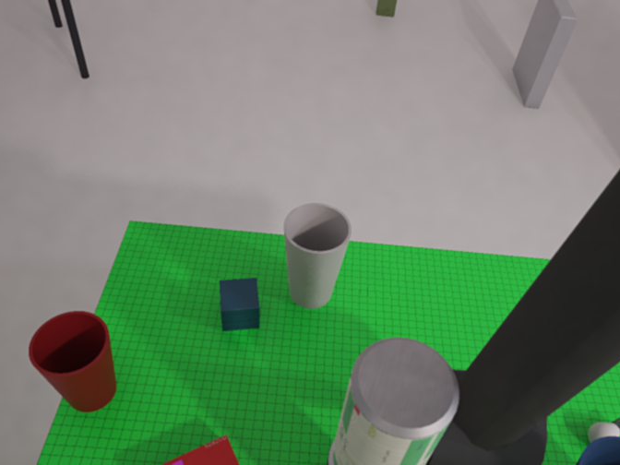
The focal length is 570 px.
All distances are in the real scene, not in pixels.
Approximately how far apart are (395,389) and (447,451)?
0.128 meters

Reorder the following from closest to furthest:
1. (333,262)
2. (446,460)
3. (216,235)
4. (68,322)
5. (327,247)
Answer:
(446,460), (68,322), (333,262), (327,247), (216,235)

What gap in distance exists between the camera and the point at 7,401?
1.261 meters

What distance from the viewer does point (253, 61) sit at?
87.53 inches

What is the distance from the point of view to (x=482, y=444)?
1.368 ft

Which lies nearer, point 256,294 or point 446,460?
point 446,460

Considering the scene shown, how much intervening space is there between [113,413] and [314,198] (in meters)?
1.225

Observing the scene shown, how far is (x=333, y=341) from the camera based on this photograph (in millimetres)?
634

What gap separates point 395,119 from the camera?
203.9cm

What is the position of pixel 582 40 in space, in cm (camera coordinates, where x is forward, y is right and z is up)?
(254.3, 124.7, 88.0)

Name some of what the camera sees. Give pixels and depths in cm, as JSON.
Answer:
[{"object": "bulb", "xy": [607, 429], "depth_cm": 55.4}, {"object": "cup", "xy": [73, 352], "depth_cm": 56.3}, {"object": "can", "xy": [396, 405], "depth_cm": 32.7}]

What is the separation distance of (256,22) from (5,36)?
3.171ft

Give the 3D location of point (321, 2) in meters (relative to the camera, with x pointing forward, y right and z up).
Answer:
(2.591, 0.054, 1.050)

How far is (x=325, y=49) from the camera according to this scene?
7.619 ft

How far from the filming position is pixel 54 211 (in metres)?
1.636

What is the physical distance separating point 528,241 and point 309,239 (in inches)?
48.14

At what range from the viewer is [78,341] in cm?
55.8

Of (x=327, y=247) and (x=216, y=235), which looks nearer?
(x=327, y=247)
